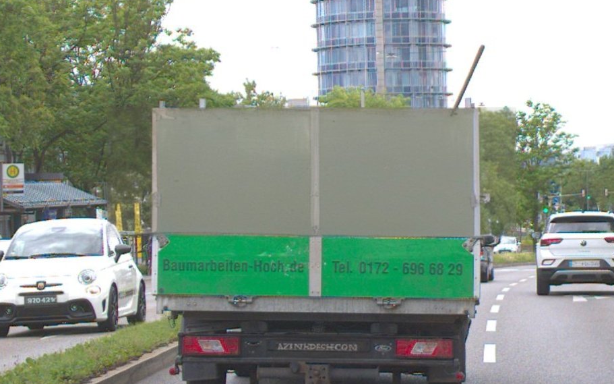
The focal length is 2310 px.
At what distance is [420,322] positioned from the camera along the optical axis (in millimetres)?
14848

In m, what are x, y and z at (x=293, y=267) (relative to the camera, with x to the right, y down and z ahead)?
(-0.08, 0.48, 14.77)

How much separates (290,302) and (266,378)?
1452mm

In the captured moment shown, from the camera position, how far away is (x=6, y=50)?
69.5m

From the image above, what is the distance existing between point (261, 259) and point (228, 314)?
413 mm

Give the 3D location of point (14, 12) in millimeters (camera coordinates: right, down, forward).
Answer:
(-8976, -5468, 70966)

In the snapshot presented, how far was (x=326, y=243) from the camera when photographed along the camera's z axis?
582 inches

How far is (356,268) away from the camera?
1477 centimetres

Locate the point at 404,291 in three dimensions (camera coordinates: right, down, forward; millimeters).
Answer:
(621, 633, 14769)

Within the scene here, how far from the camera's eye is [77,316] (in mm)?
29545

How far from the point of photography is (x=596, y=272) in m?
42.1

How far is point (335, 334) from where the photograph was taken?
15523 millimetres

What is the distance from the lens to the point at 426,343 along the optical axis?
16.9m

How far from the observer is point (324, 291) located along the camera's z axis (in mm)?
14759
